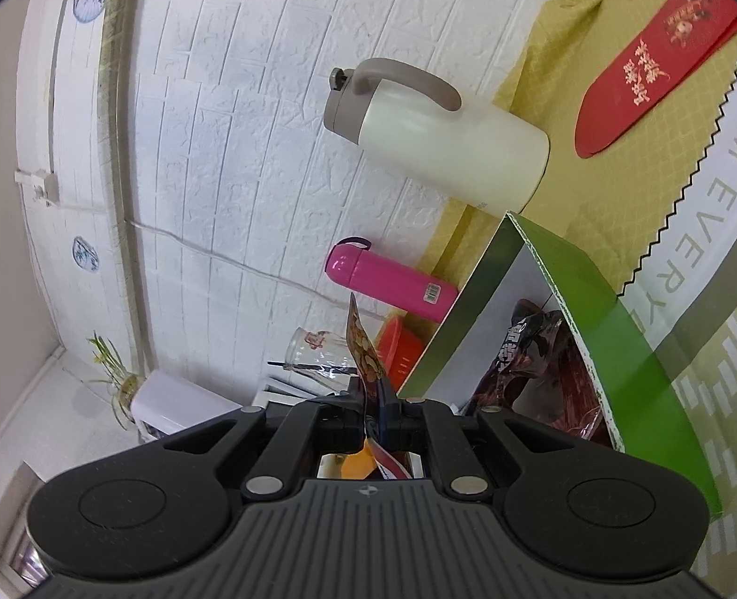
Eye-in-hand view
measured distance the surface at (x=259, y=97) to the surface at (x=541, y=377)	53 cm.
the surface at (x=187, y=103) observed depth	47 cm.
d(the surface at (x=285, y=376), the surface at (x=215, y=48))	72 cm.
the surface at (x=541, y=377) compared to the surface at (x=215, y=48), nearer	The surface at (x=541, y=377).
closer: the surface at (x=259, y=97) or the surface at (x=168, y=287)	The surface at (x=259, y=97).
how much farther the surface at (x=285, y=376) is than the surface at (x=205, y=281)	12 cm.
